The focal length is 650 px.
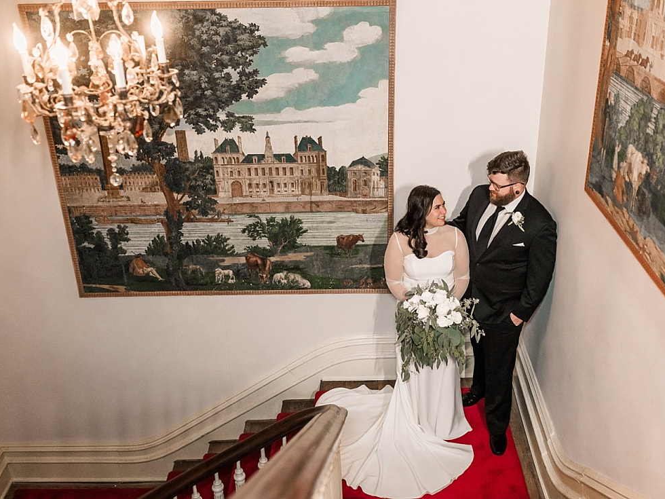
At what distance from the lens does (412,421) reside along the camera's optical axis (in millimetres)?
4304

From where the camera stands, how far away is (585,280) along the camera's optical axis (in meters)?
3.51

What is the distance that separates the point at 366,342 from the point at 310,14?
8.68 feet

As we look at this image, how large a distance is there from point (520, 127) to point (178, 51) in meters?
2.52

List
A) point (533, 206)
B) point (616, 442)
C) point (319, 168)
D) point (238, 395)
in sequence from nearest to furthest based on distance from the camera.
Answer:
point (616, 442), point (533, 206), point (319, 168), point (238, 395)

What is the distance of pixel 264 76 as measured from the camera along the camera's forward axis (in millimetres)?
4606

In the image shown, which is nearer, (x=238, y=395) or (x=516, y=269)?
(x=516, y=269)

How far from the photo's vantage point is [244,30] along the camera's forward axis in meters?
4.50

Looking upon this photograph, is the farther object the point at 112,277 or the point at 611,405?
the point at 112,277

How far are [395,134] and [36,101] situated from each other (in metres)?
2.62

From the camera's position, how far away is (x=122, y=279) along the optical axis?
17.4 feet

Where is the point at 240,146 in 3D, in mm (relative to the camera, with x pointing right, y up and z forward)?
(-681, 764, 4788)

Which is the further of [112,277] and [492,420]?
[112,277]

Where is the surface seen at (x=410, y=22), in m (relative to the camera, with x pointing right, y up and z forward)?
(0.54, 1.58, 4.47)

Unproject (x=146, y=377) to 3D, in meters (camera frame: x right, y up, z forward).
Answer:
(-1.65, -1.13, 5.73)

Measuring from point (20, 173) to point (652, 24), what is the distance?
4427mm

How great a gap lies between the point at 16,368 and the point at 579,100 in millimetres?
5063

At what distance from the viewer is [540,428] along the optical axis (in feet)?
14.1

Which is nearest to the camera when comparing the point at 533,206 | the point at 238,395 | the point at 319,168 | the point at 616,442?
the point at 616,442

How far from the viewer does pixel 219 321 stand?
17.9 ft

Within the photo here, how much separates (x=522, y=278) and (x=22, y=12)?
152 inches

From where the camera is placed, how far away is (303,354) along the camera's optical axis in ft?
18.2

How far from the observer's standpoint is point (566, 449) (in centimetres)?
384
